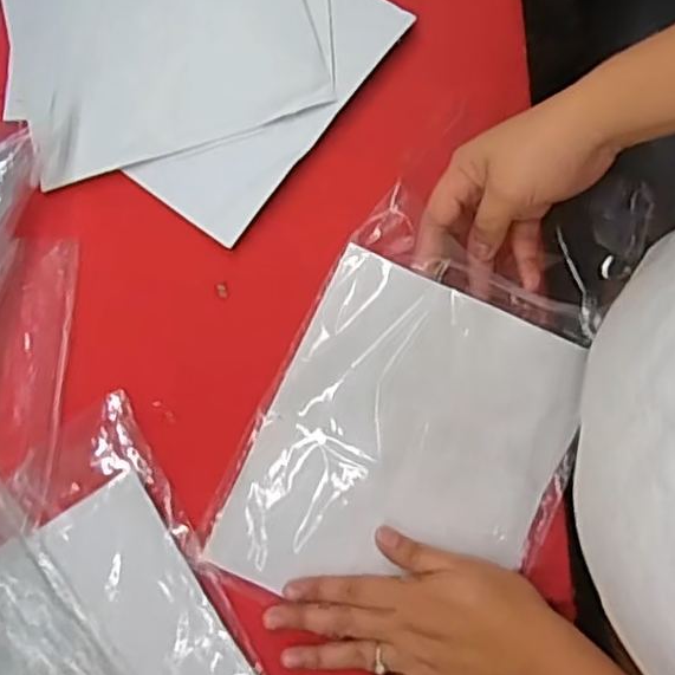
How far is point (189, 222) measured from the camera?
0.605m

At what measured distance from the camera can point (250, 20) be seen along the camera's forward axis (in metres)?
0.622

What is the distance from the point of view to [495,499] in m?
0.558

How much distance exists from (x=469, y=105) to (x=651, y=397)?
34.6cm

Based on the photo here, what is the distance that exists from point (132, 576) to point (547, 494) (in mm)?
308

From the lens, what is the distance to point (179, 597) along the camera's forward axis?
558 millimetres

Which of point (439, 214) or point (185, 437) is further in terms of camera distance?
point (185, 437)

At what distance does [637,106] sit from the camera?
1.445ft

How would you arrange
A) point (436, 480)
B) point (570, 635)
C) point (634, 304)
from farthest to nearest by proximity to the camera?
1. point (436, 480)
2. point (570, 635)
3. point (634, 304)

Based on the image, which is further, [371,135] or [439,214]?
[371,135]

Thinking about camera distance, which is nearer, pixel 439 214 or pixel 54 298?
pixel 439 214

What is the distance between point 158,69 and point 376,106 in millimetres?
188

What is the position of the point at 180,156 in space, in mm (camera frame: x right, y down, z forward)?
(-131, -152, 613)

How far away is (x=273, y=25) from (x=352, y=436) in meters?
0.350

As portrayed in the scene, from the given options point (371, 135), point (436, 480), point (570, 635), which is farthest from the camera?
point (371, 135)

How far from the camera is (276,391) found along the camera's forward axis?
552 mm

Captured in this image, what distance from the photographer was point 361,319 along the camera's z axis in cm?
52.7

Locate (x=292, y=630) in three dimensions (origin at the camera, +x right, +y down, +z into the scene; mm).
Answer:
(-32, 204, 551)

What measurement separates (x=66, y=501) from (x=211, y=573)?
0.399 feet

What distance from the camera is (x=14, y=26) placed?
25.02 inches

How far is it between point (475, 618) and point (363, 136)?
1.218 feet

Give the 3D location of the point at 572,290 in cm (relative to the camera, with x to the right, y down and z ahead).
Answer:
(17.3, -3.7, 55.4)

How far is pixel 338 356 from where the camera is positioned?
0.540 meters
